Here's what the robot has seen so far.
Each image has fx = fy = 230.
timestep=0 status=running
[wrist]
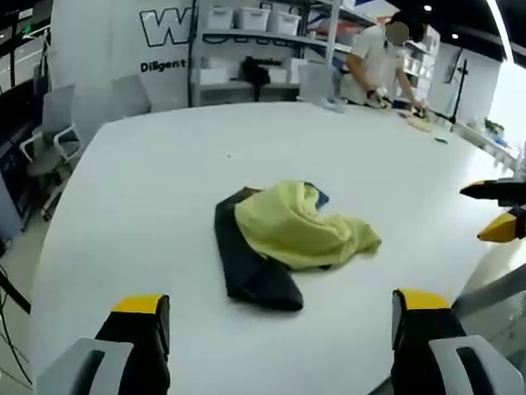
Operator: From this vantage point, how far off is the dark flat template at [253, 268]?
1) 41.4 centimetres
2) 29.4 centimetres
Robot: 2) 29.4 centimetres
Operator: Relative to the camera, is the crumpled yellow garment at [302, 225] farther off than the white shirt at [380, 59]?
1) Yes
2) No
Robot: 2) No
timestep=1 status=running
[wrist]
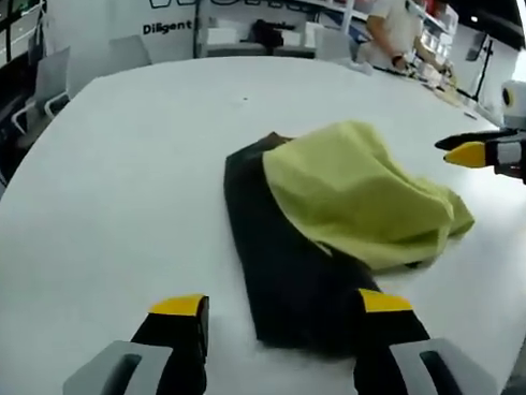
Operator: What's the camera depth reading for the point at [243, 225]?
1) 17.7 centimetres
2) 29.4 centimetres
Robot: 1) 17.7 centimetres
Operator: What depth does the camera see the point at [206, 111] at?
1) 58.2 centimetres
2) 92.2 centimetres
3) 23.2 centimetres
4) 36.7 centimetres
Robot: 4) 36.7 centimetres
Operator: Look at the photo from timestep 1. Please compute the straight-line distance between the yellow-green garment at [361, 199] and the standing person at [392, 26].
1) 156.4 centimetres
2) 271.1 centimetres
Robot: 1) 156.4 centimetres
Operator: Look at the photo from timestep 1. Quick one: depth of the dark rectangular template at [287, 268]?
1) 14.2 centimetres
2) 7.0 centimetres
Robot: 1) 14.2 centimetres
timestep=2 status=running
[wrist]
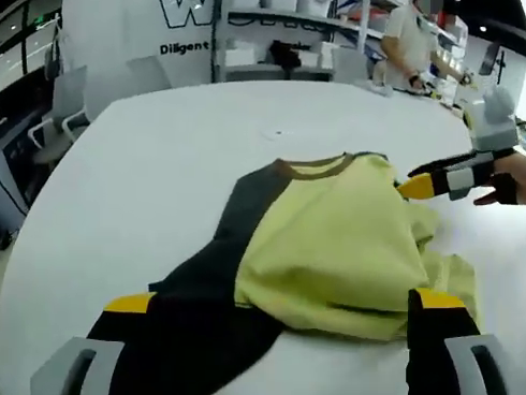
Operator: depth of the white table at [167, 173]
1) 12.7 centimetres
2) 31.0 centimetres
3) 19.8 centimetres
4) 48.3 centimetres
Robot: 2) 31.0 centimetres
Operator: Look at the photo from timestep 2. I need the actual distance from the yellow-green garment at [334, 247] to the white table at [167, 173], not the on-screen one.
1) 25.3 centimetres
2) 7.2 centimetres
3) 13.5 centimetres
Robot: 1) 25.3 centimetres
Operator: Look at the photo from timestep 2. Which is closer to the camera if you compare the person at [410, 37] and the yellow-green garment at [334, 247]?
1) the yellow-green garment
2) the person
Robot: 1) the yellow-green garment
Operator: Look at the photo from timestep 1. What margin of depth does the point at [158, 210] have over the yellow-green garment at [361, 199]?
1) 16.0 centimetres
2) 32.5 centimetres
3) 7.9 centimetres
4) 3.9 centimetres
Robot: 4) 3.9 centimetres
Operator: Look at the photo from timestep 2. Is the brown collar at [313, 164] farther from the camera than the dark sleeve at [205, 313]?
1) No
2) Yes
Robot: 2) Yes
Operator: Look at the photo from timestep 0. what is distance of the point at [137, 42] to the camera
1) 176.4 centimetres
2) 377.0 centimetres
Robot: 1) 176.4 centimetres
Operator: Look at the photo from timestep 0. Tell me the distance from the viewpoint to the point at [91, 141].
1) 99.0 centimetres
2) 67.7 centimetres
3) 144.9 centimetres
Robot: 2) 67.7 centimetres
